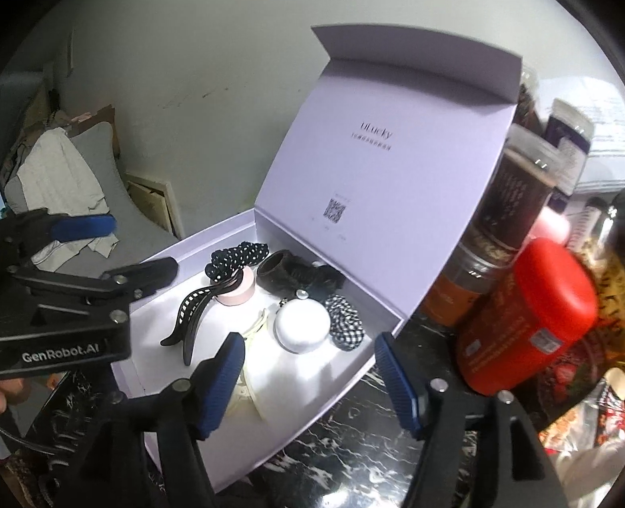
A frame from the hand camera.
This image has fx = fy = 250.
How far away does pixel (158, 210) sit from the point where this was shot? In meters, please. Number only.
0.768
what is distance of pixel (484, 155) to the camera
In meters, please. Number only.
0.153
Can you tell how far pixel (338, 387) is from the camera? In meters, please. Number only.
0.198
Which is the more distant of pixel (295, 136) and pixel (466, 413)?
pixel (295, 136)
Hey, which is nearer the camera, pixel (297, 103) or pixel (376, 133)?
pixel (376, 133)
